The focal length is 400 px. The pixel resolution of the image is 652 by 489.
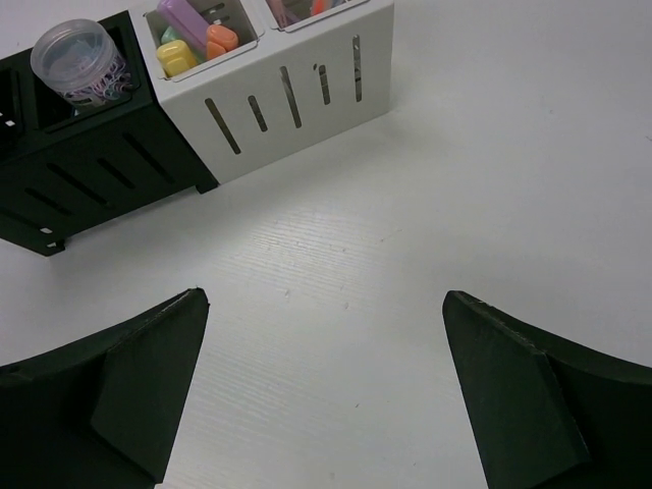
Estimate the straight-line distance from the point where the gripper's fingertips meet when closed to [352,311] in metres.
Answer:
0.202

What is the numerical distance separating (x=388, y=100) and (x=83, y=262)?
34.2 cm

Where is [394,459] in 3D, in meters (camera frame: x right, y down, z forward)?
(0.055, 0.165, 0.302)

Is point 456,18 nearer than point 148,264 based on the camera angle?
No

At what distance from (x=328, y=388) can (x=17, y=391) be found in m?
0.287

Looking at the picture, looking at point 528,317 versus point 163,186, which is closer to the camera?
point 528,317

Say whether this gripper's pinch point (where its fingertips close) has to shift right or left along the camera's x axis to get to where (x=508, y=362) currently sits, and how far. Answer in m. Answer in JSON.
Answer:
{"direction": "right", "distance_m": 0.045}

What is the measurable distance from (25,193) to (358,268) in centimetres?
27.9

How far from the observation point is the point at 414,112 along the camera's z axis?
40.7 cm

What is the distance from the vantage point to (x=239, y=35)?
35.1 centimetres

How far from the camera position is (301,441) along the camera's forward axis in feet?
1.033

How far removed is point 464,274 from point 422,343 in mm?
70

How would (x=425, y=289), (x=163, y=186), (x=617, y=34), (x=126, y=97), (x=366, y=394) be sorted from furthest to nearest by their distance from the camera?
(x=617, y=34), (x=163, y=186), (x=425, y=289), (x=366, y=394), (x=126, y=97)

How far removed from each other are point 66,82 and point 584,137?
43.9 cm

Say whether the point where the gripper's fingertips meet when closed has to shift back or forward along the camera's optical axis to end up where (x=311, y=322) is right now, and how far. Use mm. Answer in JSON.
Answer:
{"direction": "forward", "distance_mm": 198}

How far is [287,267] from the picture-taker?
0.367m

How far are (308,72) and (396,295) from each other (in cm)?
19.8

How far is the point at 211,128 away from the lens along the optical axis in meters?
0.332

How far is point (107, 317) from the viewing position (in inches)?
14.63

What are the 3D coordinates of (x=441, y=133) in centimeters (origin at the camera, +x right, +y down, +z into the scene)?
(11.7, -10.7, 39.5)

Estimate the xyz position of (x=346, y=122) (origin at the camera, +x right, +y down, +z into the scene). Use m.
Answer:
(0.024, -0.119, 0.398)

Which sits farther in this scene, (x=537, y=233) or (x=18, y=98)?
(x=537, y=233)

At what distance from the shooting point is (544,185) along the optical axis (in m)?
0.363

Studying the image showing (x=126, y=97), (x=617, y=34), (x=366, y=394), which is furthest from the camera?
(x=617, y=34)

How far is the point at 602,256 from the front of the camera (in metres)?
0.335

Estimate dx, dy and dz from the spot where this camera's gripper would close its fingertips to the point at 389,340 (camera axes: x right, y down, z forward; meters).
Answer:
(0.056, 0.061, 0.184)

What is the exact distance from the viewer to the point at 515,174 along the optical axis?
0.370 meters
